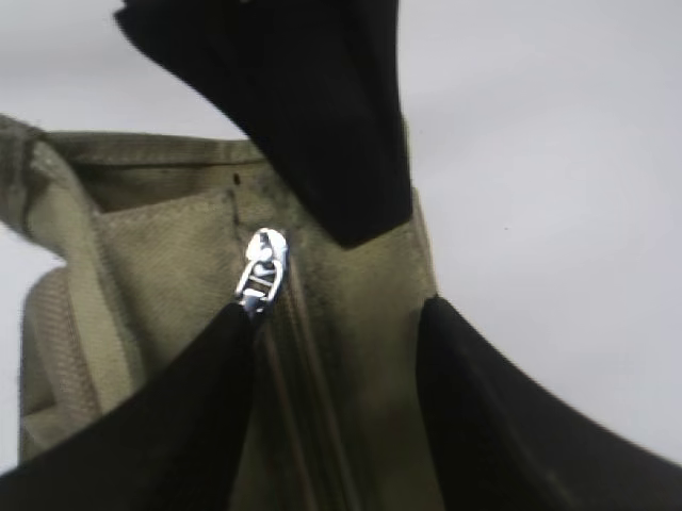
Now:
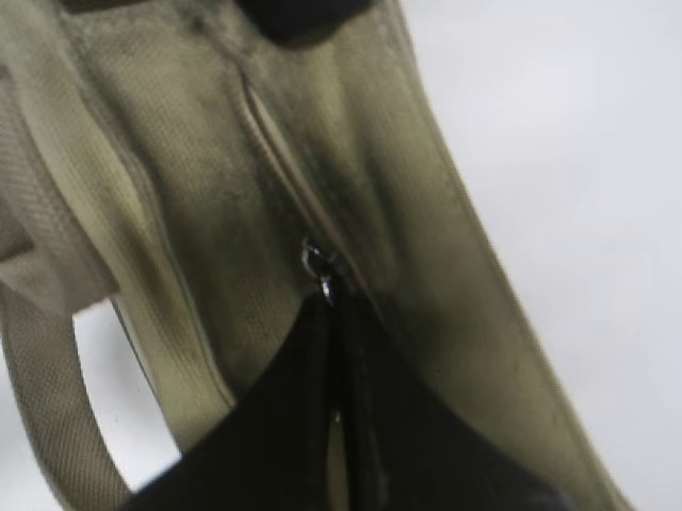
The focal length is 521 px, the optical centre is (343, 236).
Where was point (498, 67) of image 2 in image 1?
[488, 230]
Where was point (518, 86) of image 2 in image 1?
[508, 246]
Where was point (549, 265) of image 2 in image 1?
hidden
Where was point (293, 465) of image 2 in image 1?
on the gripper
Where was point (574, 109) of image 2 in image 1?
[561, 266]
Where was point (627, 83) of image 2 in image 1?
[606, 243]
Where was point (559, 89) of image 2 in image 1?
[545, 249]
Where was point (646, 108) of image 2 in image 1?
[626, 264]
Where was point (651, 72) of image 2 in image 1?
[627, 233]
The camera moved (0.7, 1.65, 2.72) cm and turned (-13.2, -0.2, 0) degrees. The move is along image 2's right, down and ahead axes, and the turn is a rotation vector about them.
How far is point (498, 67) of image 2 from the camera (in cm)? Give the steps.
Same point in image 1: (488, 230)
Lens distortion: small
Without the rotation = (488, 230) rotated by (13.2, 0.2, 0) degrees = (494, 107)
Disparity in y = 107 - 67 = 40 px
Pixels from centre = 107 - 236 = -129 px
Depth = (focal length * move down - pixels from centre * move ahead) / disparity = (521 * 1.65 - (-129) * 2.72) / 40 = (859.65 - (-350.88)) / 40 = 1210.53 / 40 = 30.3 cm
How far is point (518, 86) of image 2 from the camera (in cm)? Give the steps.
Same point in image 1: (508, 246)
Lens distortion: small
Without the rotation = (508, 246) rotated by (13.2, 0.2, 0) degrees = (514, 124)
Disparity in y = 124 - 86 = 38 px
Pixels from centre = 124 - 236 = -112 px
Depth = (focal length * move down - pixels from centre * move ahead) / disparity = (521 * 1.65 - (-112) * 2.72) / 38 = (859.65 - (-304.64)) / 38 = 1164.29 / 38 = 30.6 cm
